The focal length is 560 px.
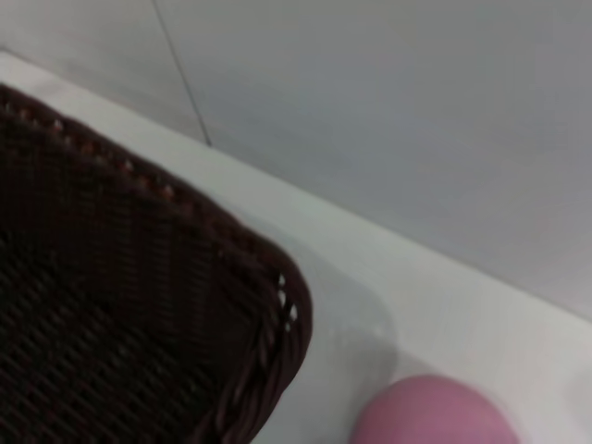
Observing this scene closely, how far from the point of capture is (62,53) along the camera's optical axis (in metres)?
0.595

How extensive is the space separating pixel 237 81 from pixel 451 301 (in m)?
0.253

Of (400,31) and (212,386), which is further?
(212,386)

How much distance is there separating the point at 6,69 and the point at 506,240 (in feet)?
2.013

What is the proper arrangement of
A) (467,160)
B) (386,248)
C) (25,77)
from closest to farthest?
(467,160) < (386,248) < (25,77)

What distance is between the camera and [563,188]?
1.121ft

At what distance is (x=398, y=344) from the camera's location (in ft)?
1.494

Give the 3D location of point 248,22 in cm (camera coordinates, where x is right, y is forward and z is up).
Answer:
(-3.6, 37.9, 13.5)

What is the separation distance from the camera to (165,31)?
1.460 feet

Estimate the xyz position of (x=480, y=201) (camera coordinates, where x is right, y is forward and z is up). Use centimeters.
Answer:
(12.6, 39.9, 1.6)

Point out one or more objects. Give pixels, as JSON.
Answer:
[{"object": "peach", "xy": [435, 414]}]

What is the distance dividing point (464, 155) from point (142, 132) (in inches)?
14.74

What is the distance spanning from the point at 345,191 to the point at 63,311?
257mm

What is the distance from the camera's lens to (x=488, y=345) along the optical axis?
0.448m

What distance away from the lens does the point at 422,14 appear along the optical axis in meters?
0.292

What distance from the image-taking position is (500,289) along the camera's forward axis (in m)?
0.475

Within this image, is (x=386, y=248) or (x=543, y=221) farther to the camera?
(x=386, y=248)

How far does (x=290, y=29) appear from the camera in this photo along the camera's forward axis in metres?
0.360
